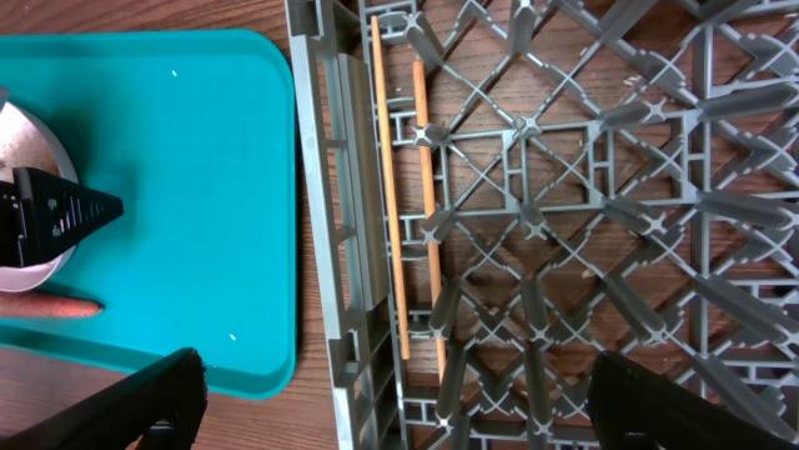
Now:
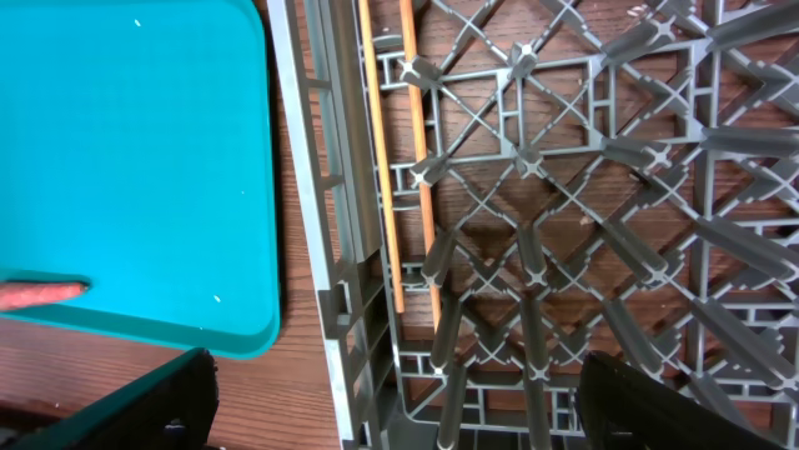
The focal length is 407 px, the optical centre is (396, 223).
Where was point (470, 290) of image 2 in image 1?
[474, 339]
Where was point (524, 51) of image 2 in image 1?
[529, 124]
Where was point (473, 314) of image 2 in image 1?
[478, 362]
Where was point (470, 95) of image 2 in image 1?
[476, 152]
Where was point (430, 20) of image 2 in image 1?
[440, 82]
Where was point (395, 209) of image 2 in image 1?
[403, 258]
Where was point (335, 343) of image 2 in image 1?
[343, 390]
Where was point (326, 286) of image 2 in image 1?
[337, 334]
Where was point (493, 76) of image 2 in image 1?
[499, 136]
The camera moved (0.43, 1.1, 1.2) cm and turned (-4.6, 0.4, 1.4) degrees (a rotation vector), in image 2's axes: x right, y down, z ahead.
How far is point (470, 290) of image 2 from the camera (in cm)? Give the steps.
Same point in image 1: (474, 339)
Lens distortion: small
Corrected for the turn = (474, 339) rotated by (4.6, -0.4, -1.4) degrees = (472, 302)
Parallax in y = 302 - 290 = 12 px
Pixels from centre = 302 - 223 = 79 px
Depth = (focal length · move down - pixels from centre · move ahead) / parallax = (407 · 1.1 - 79 · 1.2) / 12 = (447.7 - 94.8) / 12 = 352.9 / 12 = 29.4 cm
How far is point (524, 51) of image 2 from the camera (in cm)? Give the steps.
Same point in image 1: (529, 124)
Lens distortion: small
Corrected for the turn = (529, 124) rotated by (4.6, -0.4, -1.4) degrees = (526, 86)
Parallax in y = 86 - 51 = 35 px
Pixels from centre = 86 - 223 = -137 px
Depth = (focal length · move down - pixels from centre · move ahead) / parallax = (407 · 1.1 - (-137) · 1.2) / 35 = (447.7 - (-164.4)) / 35 = 612.1 / 35 = 17.5 cm
